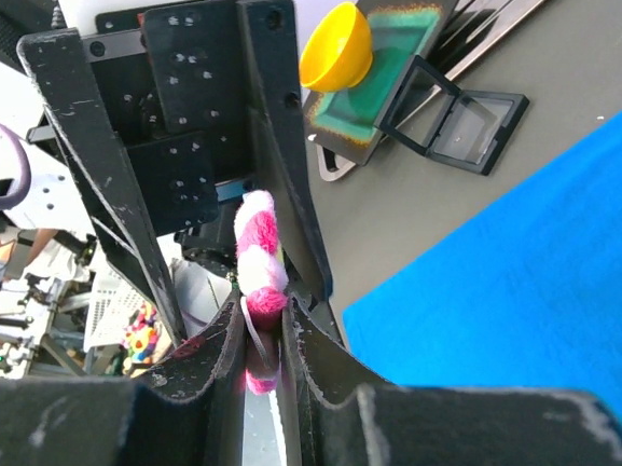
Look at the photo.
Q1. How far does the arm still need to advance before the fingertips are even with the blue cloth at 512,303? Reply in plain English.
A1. 7.6 centimetres more.

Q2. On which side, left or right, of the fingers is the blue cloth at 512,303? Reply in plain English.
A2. For the blue cloth at 512,303, it's right.

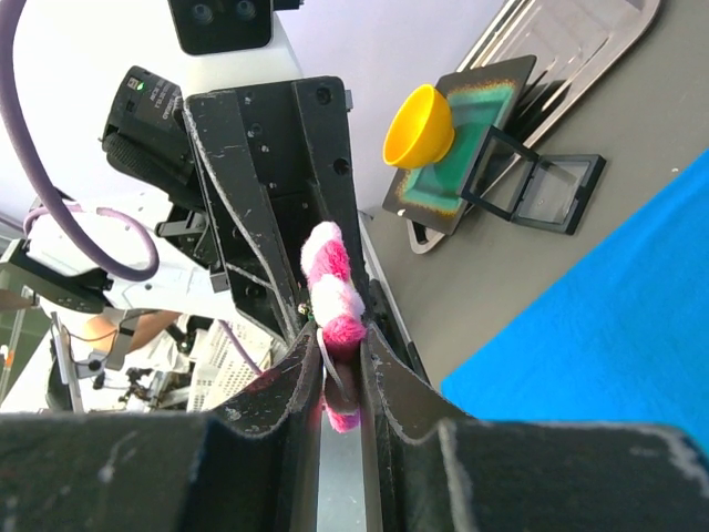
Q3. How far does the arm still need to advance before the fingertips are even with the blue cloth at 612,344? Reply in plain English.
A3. 7.2 centimetres more.

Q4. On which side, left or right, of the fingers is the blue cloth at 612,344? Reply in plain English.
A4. For the blue cloth at 612,344, it's right.

